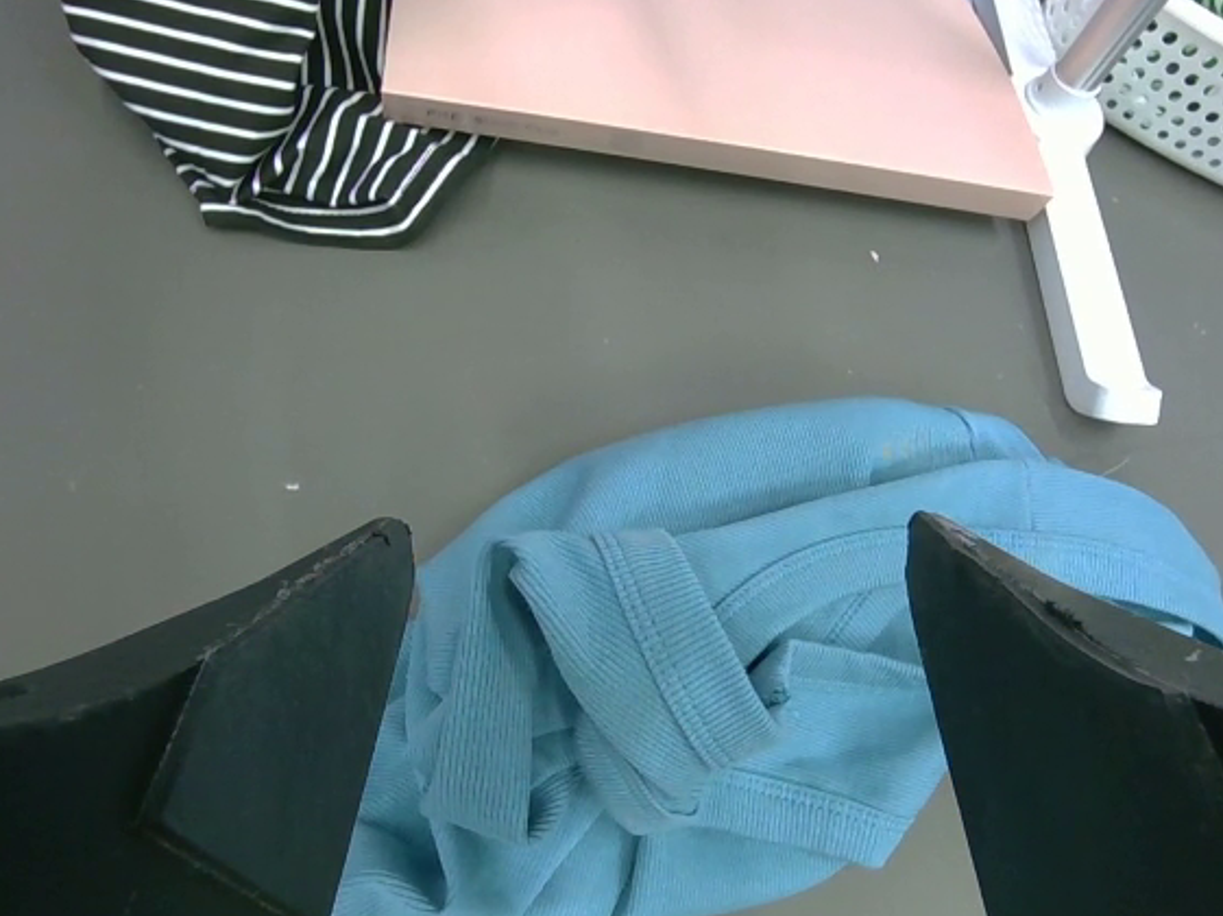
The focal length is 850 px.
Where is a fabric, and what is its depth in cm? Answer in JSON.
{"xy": [661, 718], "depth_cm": 19.3}
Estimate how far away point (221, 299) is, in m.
0.318
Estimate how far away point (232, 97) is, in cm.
30.5
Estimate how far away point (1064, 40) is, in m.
0.471
